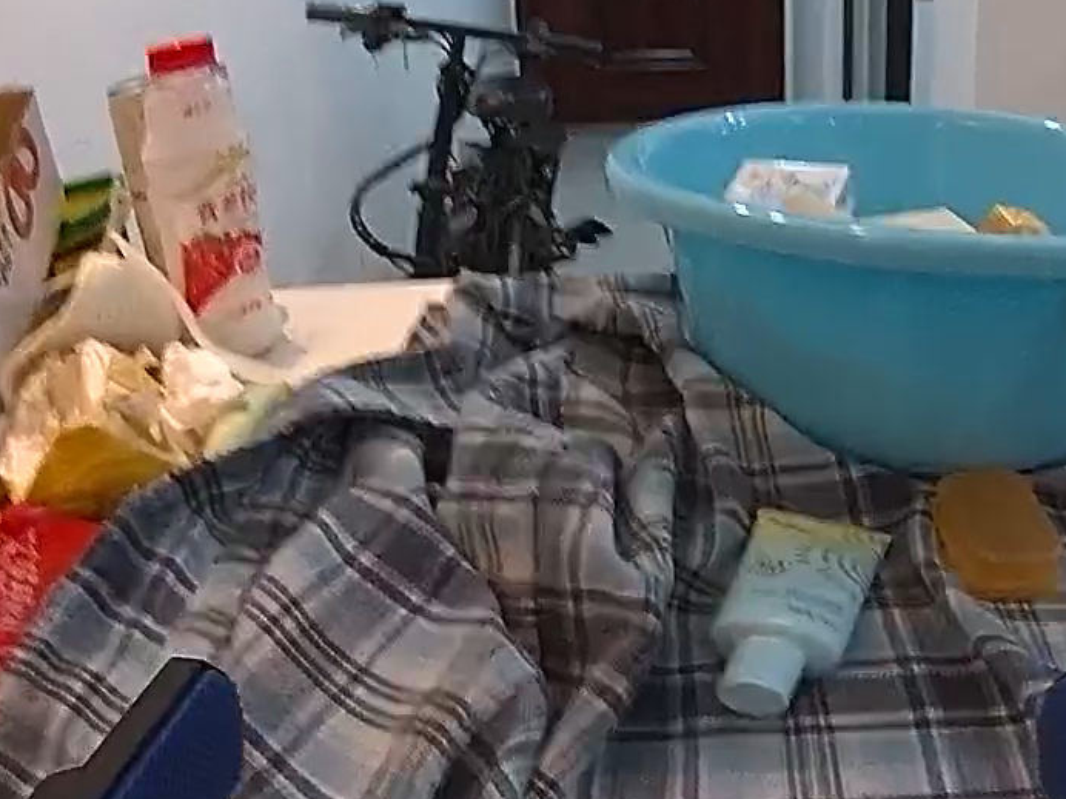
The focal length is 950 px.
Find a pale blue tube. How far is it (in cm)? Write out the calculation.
Location: (792, 605)
Edge pixels: (725, 595), (851, 641)
Apparent span = √((851 - 725)² + (641 - 595)²) = 134 px
Actual span ≈ 4.4 cm
Distance = focal length × actual span / apparent span = 950 × 4.4 / 134 = 31.2 cm
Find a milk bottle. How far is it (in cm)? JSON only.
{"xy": [199, 197], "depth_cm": 47.8}
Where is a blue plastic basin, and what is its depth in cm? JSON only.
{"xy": [925, 327], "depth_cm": 32.4}
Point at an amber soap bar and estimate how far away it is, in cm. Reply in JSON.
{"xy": [1000, 534], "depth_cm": 32.8}
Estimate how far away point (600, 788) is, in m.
0.256
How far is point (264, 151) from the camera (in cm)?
155.4
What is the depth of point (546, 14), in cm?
391.9
